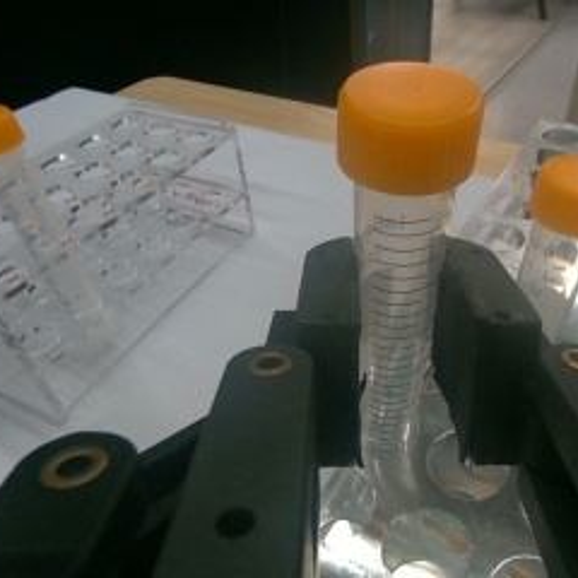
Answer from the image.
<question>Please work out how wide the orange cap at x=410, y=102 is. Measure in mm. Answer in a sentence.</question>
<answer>I'd estimate 17 millimeters.</answer>
